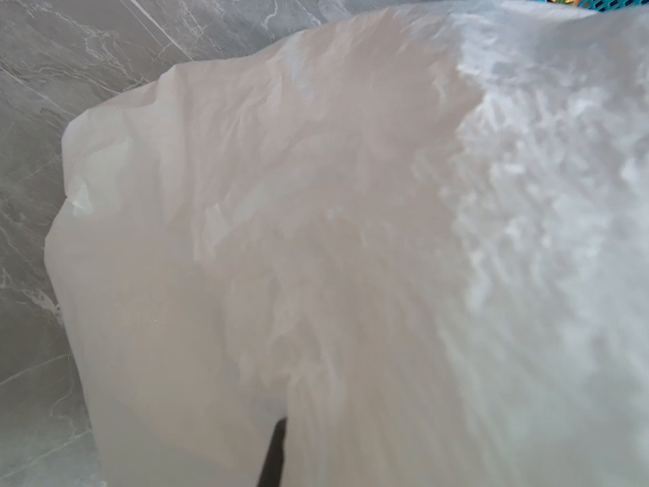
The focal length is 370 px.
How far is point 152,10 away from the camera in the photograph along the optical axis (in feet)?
1.007

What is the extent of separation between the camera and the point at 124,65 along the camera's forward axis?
286mm

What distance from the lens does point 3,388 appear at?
21.3 centimetres

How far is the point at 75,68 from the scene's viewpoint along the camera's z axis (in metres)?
0.270

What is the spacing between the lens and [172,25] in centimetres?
31.2

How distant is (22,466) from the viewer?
21.0 centimetres

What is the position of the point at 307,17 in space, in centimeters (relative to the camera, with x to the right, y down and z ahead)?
(-1.8, -22.0, 37.8)

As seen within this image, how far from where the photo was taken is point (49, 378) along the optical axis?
0.224m

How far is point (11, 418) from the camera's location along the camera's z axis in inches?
8.35

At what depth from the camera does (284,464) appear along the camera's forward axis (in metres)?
0.077
